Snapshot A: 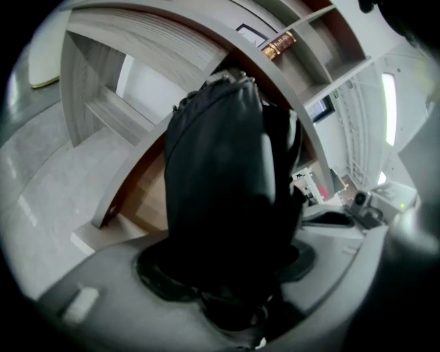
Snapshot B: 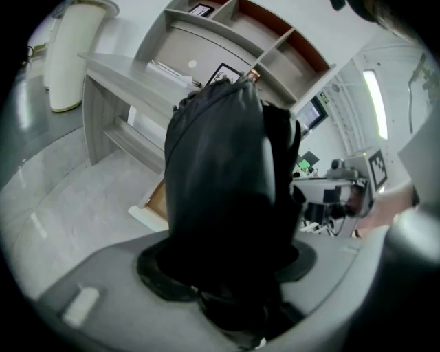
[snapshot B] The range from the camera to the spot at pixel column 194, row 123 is 8.4 cm.
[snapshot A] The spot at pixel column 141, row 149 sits 8.3 cm from the camera.
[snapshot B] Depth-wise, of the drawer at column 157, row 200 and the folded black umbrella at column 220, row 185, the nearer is the folded black umbrella.
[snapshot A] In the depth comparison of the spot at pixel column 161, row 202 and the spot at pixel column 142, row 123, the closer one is the spot at pixel column 161, row 202.
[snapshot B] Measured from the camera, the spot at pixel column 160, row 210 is 24.6 cm away.
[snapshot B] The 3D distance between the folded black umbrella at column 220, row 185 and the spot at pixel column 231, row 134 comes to 4.2 cm.
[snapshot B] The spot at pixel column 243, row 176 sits 7.7 cm from the camera.
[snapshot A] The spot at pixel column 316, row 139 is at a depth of 9.2 cm.
